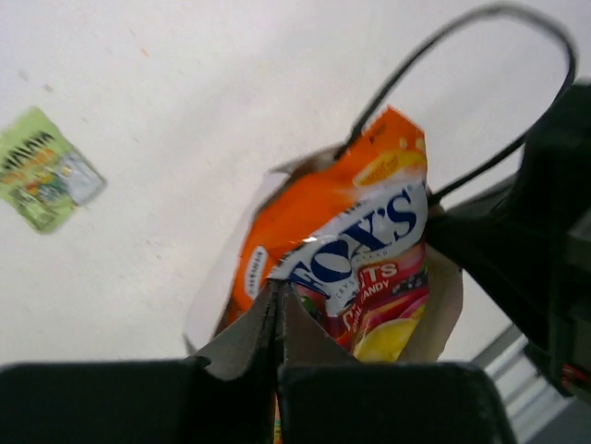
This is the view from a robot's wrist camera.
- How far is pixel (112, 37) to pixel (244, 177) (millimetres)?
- 192 millimetres
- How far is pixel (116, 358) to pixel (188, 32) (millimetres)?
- 340 millimetres
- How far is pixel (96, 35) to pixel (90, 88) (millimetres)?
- 53 millimetres
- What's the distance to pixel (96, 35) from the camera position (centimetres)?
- 35.7 centimetres
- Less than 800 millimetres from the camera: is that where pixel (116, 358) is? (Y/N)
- Y
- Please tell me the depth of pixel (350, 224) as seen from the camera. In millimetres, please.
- 151 millimetres
